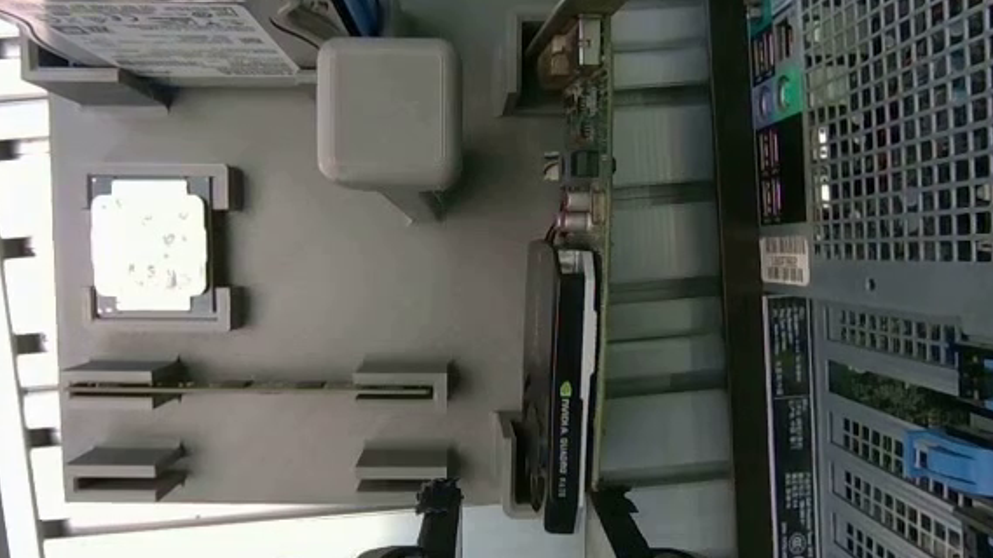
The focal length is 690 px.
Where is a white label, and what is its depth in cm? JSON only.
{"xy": [786, 257], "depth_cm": 24.8}
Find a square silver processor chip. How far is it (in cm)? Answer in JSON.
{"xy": [149, 236], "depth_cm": 26.0}
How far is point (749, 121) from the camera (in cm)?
26.4
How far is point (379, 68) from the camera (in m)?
0.136
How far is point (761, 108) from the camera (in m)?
0.257
